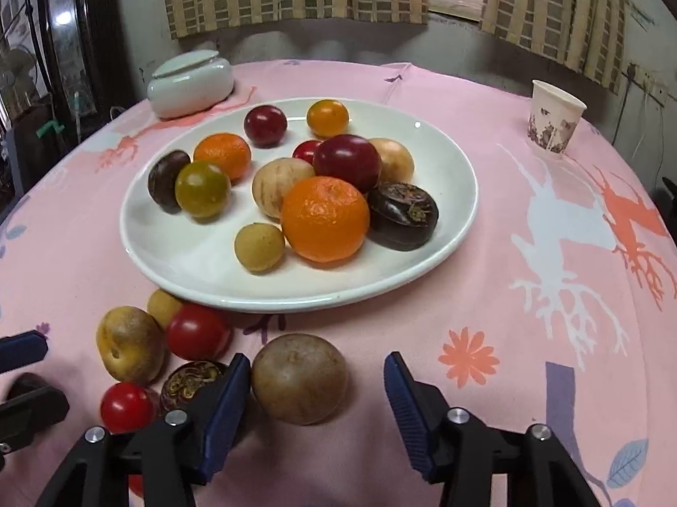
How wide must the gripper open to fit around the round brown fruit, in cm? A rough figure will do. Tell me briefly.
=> Something like 4 centimetres.
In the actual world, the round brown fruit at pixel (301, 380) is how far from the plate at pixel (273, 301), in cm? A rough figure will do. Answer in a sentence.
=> That's roughly 3 centimetres.
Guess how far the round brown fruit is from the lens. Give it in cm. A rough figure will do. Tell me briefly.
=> Roughly 11 centimetres.
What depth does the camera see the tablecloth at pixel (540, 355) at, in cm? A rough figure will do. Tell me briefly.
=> 13 centimetres or so.
